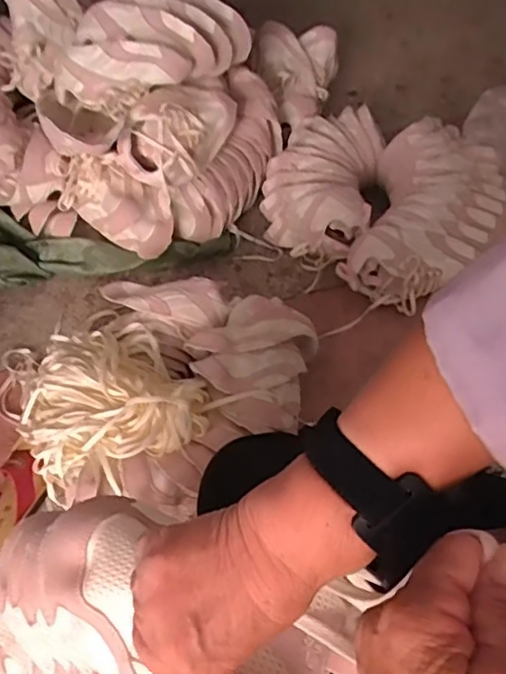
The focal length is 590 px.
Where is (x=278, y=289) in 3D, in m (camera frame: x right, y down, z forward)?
(0.052, -0.092, 1.225)

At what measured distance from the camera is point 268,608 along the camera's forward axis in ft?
0.858

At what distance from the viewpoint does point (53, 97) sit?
119.1 cm

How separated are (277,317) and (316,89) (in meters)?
0.884

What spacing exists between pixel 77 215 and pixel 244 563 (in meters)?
1.121

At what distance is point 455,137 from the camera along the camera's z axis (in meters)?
1.375

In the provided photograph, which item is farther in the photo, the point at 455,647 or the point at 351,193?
the point at 351,193

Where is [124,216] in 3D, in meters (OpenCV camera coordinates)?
(-0.245, -0.223, 1.153)

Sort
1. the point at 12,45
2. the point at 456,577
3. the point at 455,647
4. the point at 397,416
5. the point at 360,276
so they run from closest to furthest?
the point at 455,647 → the point at 456,577 → the point at 397,416 → the point at 360,276 → the point at 12,45

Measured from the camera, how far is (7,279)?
1249 millimetres

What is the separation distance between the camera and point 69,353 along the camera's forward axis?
942 mm

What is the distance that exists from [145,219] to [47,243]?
0.239 metres

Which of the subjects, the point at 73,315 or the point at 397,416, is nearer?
the point at 397,416

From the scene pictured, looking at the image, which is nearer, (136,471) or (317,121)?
(136,471)

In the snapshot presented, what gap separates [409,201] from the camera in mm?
1155

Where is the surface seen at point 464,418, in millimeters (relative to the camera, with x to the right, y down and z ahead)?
(83, 32, 231)

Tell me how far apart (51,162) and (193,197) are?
0.920 feet

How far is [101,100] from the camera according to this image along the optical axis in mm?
1104

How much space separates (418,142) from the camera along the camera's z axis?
4.357 feet

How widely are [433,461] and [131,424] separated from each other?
1.963ft

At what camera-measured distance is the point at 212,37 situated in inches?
45.54

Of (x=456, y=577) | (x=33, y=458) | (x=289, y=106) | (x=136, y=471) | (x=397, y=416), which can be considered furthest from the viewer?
(x=289, y=106)

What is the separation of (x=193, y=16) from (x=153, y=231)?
1.259 ft
